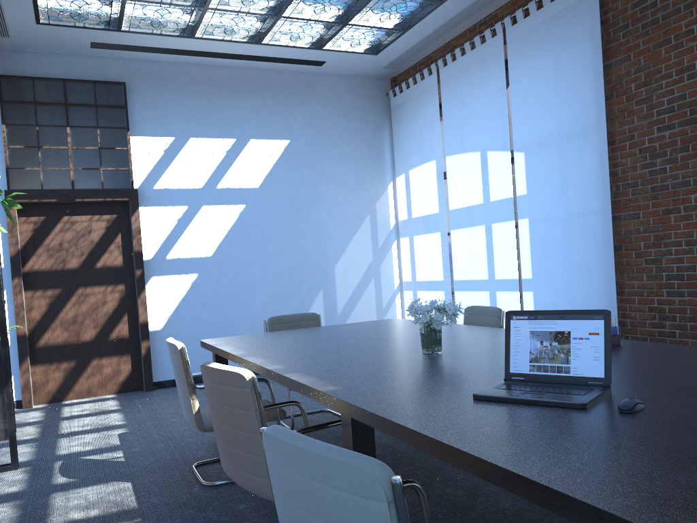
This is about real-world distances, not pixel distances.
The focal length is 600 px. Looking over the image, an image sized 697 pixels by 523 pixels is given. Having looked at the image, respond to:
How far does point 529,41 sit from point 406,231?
3.16m

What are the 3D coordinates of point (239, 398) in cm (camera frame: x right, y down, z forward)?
(-45, 46, 247)

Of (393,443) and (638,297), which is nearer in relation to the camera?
(393,443)

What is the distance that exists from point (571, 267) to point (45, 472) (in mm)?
4744

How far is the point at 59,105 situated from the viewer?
6888 mm

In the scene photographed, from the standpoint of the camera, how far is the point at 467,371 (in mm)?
2651

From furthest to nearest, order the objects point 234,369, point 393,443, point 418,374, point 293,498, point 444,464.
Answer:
point 393,443 > point 444,464 > point 418,374 > point 234,369 > point 293,498

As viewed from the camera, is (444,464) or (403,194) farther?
(403,194)

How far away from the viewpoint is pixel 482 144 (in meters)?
6.78

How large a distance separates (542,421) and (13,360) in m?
6.60

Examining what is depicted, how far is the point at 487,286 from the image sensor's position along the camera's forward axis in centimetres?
690

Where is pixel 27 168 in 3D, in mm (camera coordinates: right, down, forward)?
(-3598, -1311, 6761)

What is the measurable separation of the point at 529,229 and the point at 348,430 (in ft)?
14.3

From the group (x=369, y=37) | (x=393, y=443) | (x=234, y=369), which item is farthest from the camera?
(x=369, y=37)

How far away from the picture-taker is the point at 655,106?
4.86 metres

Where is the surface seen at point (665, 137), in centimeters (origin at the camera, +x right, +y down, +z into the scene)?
(252, -118, 480)

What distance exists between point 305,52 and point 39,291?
4253mm

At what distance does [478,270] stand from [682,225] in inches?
101

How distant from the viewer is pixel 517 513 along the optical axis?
3055 millimetres

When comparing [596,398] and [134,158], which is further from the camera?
[134,158]

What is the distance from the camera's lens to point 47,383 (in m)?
6.94

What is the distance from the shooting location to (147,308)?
7.34 meters

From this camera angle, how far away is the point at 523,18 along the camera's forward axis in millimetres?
6049
